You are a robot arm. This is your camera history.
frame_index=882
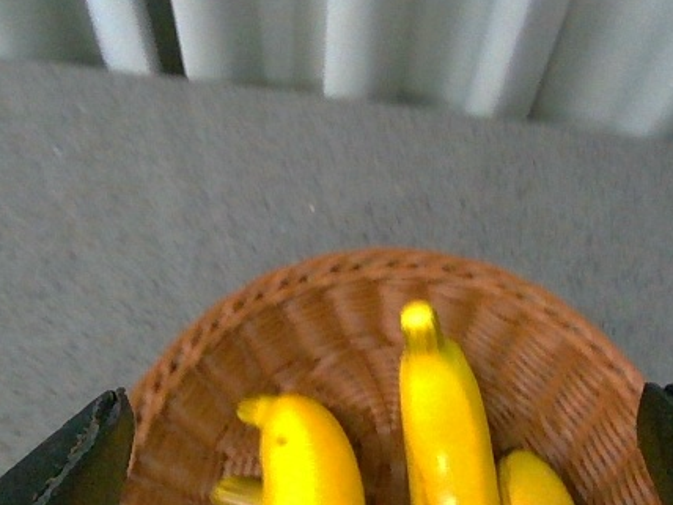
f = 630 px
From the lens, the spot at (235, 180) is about 42.4 centimetres away.
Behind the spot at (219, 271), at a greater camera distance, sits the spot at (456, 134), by 7.0 centimetres.
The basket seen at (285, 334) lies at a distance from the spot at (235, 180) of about 15.1 centimetres.
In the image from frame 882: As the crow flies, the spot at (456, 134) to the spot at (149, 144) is 21.9 centimetres.
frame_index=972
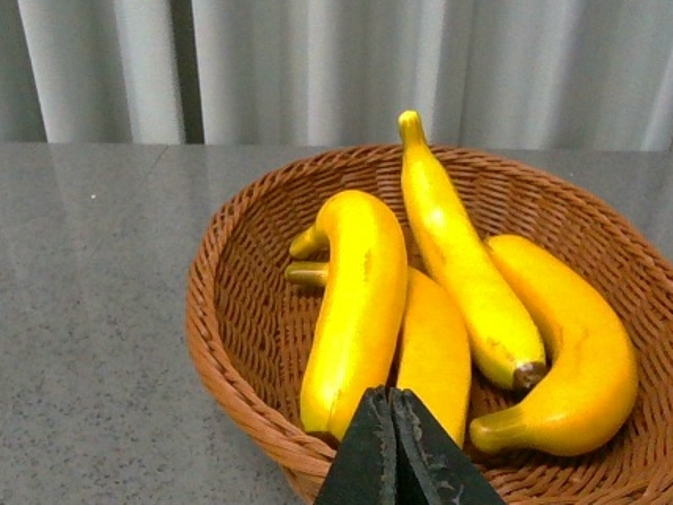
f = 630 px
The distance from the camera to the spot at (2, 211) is 51.9 centimetres.
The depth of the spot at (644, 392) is 30.9 centimetres.
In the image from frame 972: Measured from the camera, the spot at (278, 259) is 41.2 centimetres away.
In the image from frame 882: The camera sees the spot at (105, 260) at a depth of 38.3 centimetres.
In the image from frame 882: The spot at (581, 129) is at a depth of 45.8 centimetres.
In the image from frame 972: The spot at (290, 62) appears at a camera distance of 65.6 centimetres.
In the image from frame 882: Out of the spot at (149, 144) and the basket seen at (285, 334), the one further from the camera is the spot at (149, 144).
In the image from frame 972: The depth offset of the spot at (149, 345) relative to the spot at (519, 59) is -29.7 centimetres.
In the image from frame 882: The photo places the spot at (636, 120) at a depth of 48.8 centimetres.
